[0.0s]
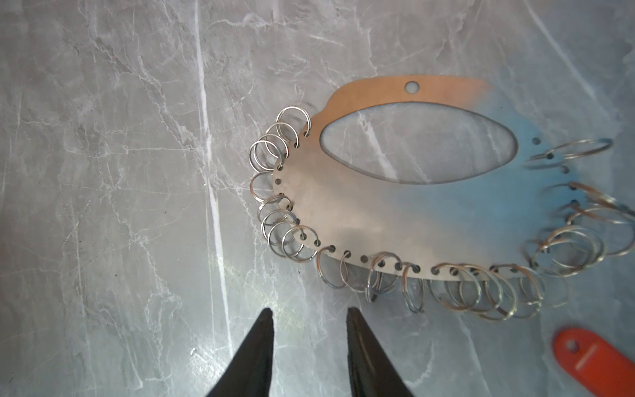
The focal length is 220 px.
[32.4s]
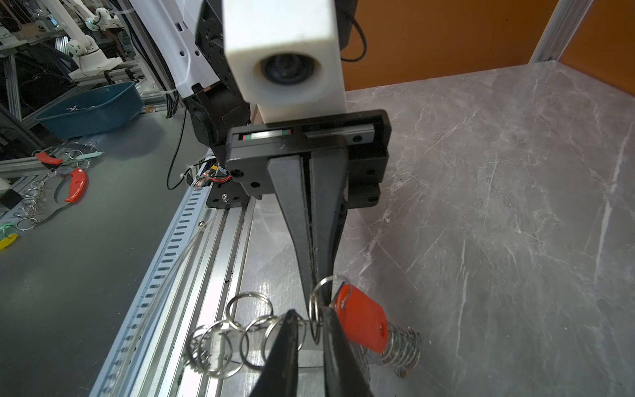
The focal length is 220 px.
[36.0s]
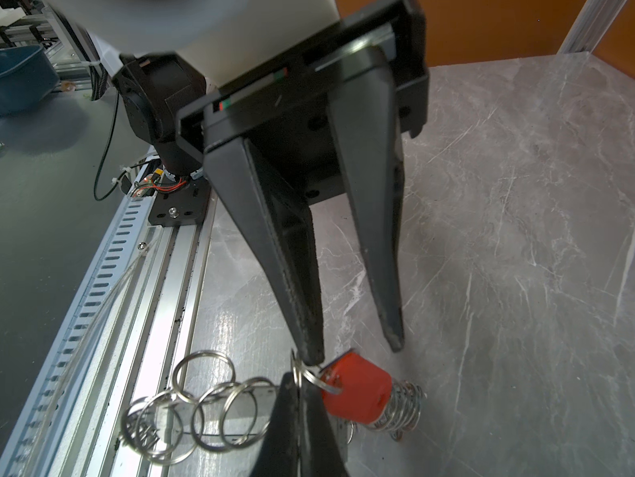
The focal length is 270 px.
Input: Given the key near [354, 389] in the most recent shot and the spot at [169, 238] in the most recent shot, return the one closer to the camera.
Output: Should be the key near [354, 389] in the most recent shot.
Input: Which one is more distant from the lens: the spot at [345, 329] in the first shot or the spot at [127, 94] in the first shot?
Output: The spot at [127, 94] in the first shot is farther.
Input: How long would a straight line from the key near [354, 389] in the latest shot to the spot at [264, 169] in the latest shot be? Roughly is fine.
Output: Just about 0.09 meters.
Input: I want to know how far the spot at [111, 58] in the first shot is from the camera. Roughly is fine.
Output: Roughly 0.21 meters from the viewpoint.
